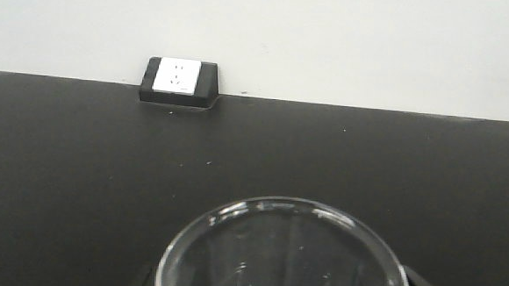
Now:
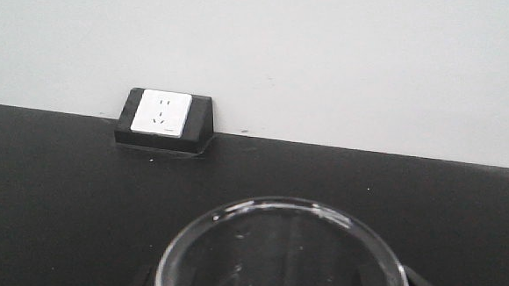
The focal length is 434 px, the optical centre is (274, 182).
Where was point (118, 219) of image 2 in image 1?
[152, 150]
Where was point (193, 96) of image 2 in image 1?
[202, 62]
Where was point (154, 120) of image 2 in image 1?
[171, 81]
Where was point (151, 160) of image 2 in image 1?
[170, 112]
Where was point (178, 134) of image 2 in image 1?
[191, 92]
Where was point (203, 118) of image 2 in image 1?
[210, 81]
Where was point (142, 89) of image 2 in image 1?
[159, 58]
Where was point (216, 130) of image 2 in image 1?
[220, 92]
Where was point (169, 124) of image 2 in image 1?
[184, 84]
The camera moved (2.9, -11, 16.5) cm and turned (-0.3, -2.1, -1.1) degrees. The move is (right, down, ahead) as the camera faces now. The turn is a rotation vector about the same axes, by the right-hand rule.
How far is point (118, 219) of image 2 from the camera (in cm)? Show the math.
Match in image 1: (152, 150)
Lens distortion: small
With the camera's turn undone = (152, 150) rotated by (0.3, 2.1, 1.1) degrees = (170, 146)
Parallax in y = 146 − 219 = -73 px
Pixels from centre = 146 − 182 = -36 px
Depth = (focal length × move down − pixels from centre × move ahead) ÷ parallax = (434 × (-11) − (-36) × 16.5) ÷ (-73) = (-4774 − (-594)) ÷ (-73) = -4180 ÷ (-73) = 57.3 cm
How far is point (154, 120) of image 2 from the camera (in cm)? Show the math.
Match in image 1: (171, 81)
Lens distortion: small
With the camera's turn undone = (171, 81) rotated by (0.3, 2.1, 1.1) degrees = (190, 78)
Parallax in y = 78 − 120 = -42 px
Pixels from centre = 78 − 182 = -104 px
Depth = (focal length × move down − pixels from centre × move ahead) ÷ parallax = (434 × (-11) − (-104) × 16.5) ÷ (-42) = (-4774 − (-1716)) ÷ (-42) = -3058 ÷ (-42) = 72.8 cm
